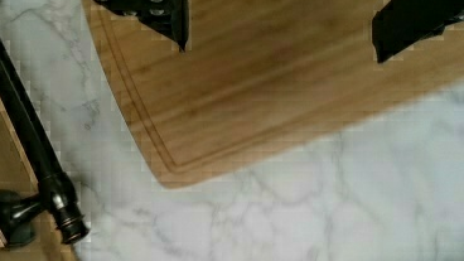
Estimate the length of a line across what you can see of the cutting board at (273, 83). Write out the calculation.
Physical size ≈ 32.9 cm
Edges: (109, 83), (446, 83)
Size in the image = 446 − 109 = 337 px
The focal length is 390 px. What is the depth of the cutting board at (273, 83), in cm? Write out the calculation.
Depth = focal length × physical size ÷ size in the image = 390 × 32.9 ÷ 337 = 38.1 cm
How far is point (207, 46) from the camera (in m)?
0.40
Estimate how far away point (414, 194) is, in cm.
37.5
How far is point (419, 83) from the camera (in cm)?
37.0
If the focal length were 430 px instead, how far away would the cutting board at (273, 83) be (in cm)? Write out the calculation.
Depth = focal length × physical size ÷ size in the image = 430 × 32.9 ÷ 337 = 42.0 cm
